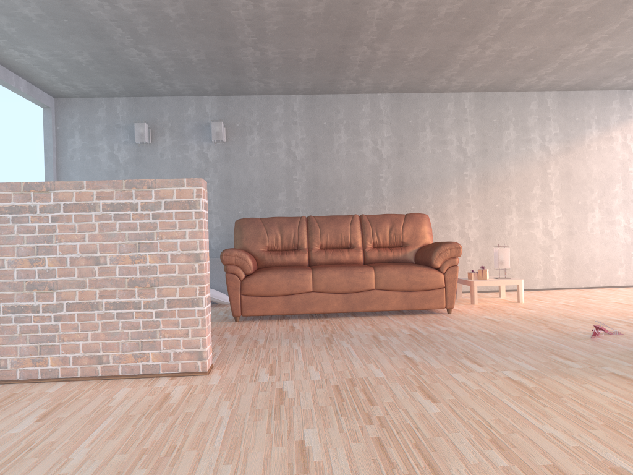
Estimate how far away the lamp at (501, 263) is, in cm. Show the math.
Edges: (504, 245), (505, 277)
Real span ≈ 34.1 cm
Span in the image = √((505 − 504)² + (277 − 245)²) = 32 px
Focal length ≈ 550 px
Depth = focal length × real span ÷ span in the image = 550 × 34.1 ÷ 32 = 586.1 cm
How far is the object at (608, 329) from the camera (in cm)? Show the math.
Edges: (594, 325), (622, 335)
Real span ≈ 20.5 cm
Span in the image = √((622 − 594)² + (335 − 325)²) = 30 px
Depth = focal length × real span ÷ span in the image = 550 × 20.5 ÷ 30 = 375.8 cm
